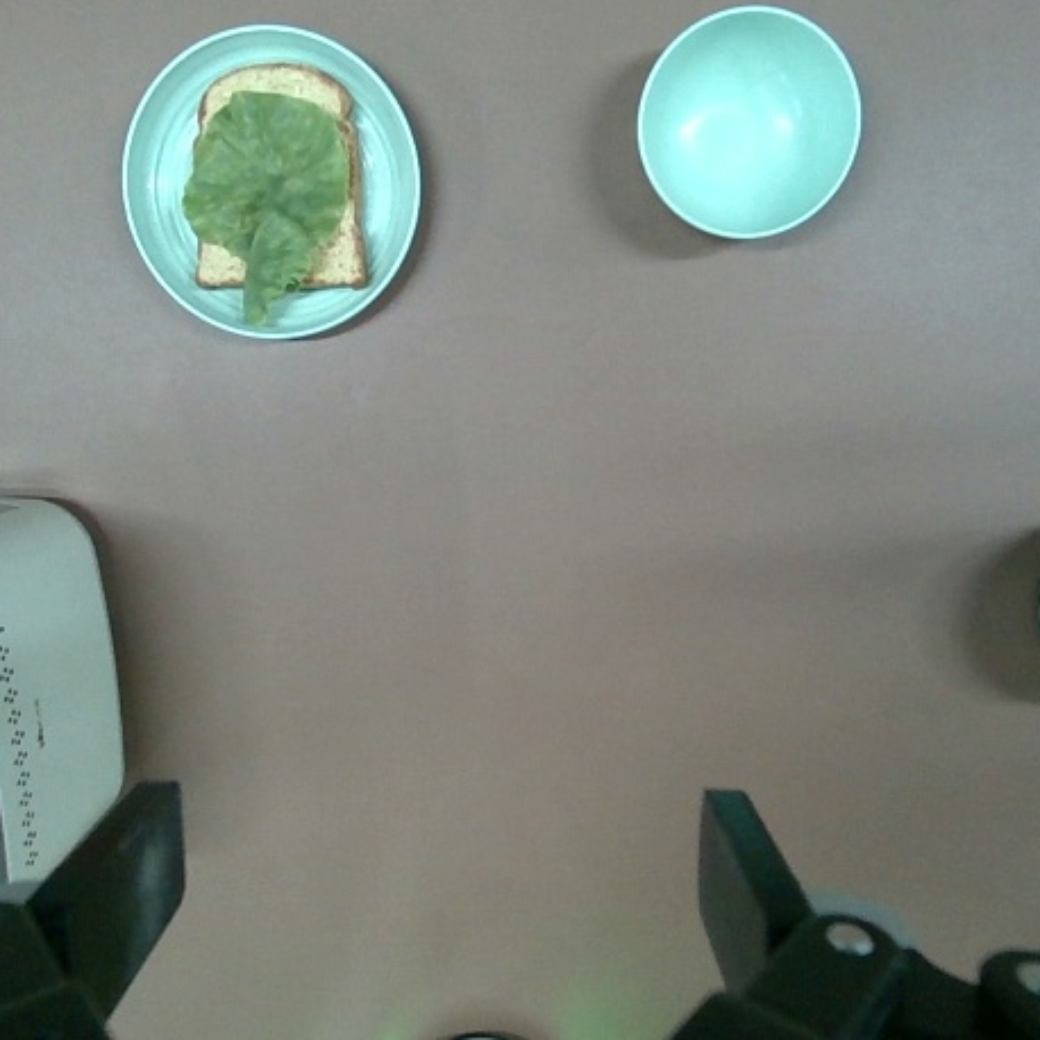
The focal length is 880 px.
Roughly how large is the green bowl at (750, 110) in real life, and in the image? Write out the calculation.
True size ≈ 13.3 cm
Edge pixels: (749, 7), (749, 237)
Size in pixels = 237 - 7 = 230 px
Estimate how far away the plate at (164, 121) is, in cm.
56.3
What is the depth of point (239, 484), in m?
0.638
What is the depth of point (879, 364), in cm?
60.7
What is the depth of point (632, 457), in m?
0.624
